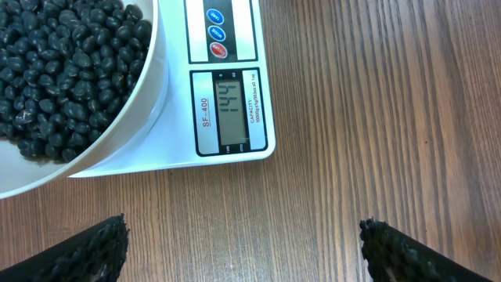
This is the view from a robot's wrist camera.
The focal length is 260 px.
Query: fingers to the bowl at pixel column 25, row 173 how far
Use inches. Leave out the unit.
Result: 5.8
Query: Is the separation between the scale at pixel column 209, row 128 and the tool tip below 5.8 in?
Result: Yes.
